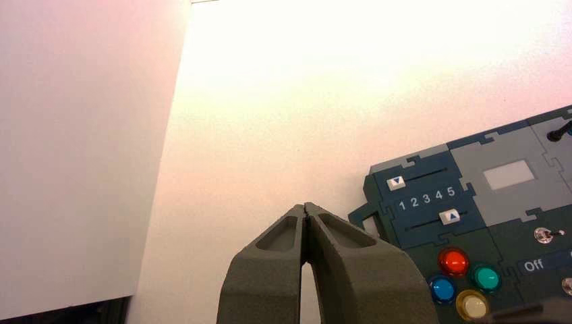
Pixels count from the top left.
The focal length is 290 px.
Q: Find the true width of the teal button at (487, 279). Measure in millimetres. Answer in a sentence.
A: A gripper closing on the teal button at (487, 279) needs an opening of about 25 millimetres.
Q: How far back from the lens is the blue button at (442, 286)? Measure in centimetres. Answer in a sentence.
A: Relative to the camera, the blue button at (442, 286) sits at a depth of 31.9 centimetres.
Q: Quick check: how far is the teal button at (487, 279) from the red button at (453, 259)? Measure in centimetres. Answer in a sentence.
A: A string stretched from the teal button at (487, 279) to the red button at (453, 259) would measure 3.7 centimetres.
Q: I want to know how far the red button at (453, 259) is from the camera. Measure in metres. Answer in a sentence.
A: In camera coordinates, the red button at (453, 259) has a depth of 0.324 metres.
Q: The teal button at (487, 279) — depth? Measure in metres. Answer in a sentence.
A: Relative to the camera, the teal button at (487, 279) sits at a depth of 0.312 metres.
